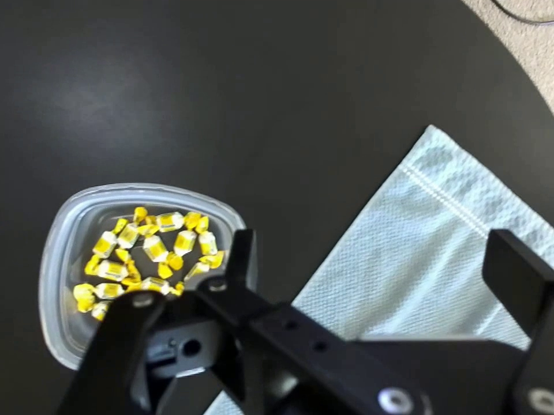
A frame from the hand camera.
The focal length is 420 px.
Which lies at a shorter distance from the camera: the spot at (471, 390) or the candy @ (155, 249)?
Looks like the spot at (471, 390).
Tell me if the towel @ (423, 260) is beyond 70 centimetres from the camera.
no
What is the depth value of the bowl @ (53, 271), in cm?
Approximately 35.9 centimetres.
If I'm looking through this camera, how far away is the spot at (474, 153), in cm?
Maybe 49.5 centimetres.
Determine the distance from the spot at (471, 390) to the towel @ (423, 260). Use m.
Looks like 0.433 metres.
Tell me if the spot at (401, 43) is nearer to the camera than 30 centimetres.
no
